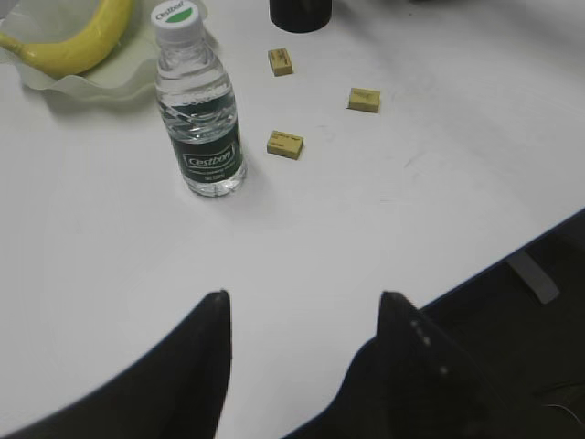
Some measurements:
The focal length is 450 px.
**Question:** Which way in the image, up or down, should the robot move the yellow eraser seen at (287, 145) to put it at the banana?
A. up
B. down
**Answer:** A

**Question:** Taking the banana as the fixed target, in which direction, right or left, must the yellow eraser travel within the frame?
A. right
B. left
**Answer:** B

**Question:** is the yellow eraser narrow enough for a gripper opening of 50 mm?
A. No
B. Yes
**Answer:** B

